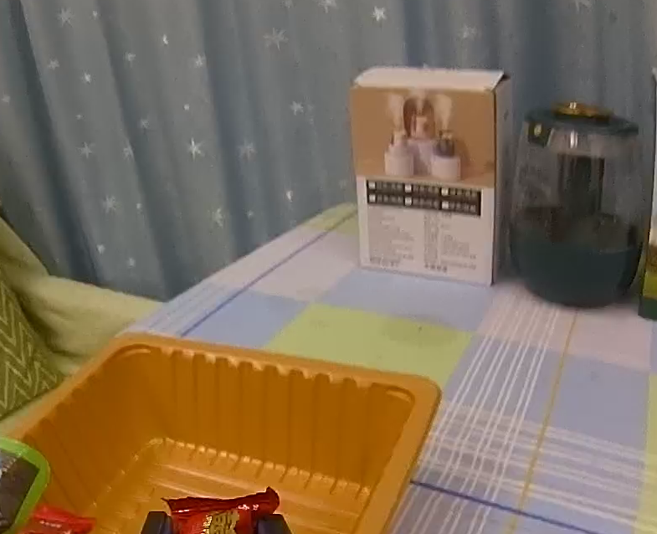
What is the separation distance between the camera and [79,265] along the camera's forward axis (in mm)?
1287

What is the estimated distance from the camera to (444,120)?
0.529 m

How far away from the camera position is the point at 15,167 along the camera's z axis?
3.870 feet

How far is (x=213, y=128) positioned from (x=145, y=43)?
0.650 feet

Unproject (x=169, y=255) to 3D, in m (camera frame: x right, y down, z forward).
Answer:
(-0.293, -0.024, 1.143)

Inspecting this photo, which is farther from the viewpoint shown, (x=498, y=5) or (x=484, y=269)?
(x=498, y=5)

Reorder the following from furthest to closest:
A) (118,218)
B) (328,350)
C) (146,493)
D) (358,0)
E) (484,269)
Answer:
1. (118,218)
2. (358,0)
3. (484,269)
4. (328,350)
5. (146,493)

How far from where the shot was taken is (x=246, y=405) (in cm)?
36.2

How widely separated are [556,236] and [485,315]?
0.091m

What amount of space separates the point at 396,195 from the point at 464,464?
0.284 m

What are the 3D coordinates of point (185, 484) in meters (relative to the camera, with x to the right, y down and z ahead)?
(-0.084, 0.129, 0.351)

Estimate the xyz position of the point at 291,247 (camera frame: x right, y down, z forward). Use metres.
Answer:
(-0.039, -0.021, 0.681)

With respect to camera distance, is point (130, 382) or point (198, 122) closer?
point (130, 382)

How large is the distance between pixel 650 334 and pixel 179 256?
861 millimetres

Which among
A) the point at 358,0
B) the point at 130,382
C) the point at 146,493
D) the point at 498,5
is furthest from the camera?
the point at 358,0

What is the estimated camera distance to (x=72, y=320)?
3.467 ft

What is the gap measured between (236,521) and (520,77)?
69.3 centimetres

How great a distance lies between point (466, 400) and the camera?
0.409m

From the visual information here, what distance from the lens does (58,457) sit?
320 mm

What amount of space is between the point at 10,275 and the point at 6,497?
3.520 ft

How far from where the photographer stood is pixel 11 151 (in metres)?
1.164

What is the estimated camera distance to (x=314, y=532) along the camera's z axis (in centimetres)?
31.4
